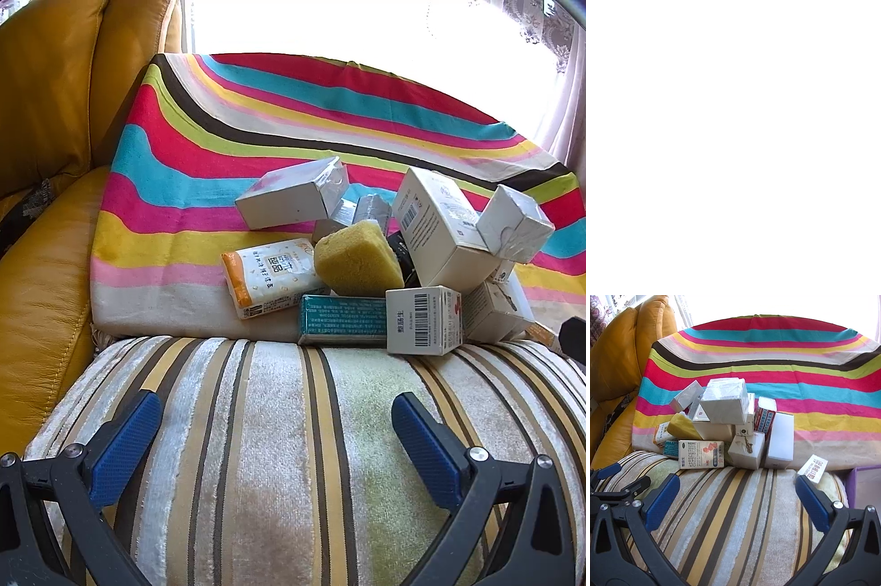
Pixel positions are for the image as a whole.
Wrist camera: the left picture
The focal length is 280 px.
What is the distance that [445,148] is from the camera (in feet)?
1.759

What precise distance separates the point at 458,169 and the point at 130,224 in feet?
1.966

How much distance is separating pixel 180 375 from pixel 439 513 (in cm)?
13.4

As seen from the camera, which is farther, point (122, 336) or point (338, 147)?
point (338, 147)

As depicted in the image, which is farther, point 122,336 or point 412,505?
point 122,336

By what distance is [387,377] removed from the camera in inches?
5.39

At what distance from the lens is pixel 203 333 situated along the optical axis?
19.9cm

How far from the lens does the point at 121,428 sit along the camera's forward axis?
7.2 cm

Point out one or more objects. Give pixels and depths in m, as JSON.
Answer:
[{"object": "orange-and-white tissue pack", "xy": [267, 275], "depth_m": 0.198}, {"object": "teal box", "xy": [344, 318], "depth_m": 0.186}, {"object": "yellow sponge", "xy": [357, 262], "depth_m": 0.178}]

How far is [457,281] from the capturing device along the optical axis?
0.589ft

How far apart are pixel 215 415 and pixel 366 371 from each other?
0.081 metres

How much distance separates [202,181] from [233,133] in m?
0.144

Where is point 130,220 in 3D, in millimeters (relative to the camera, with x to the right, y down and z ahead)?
(-162, -77, 240)

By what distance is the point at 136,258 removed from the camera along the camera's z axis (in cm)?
23.2

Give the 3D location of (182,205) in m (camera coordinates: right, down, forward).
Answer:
(-0.123, -0.100, 0.286)

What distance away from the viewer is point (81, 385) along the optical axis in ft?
0.401

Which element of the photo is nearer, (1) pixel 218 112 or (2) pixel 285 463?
(2) pixel 285 463

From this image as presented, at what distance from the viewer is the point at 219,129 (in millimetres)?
379
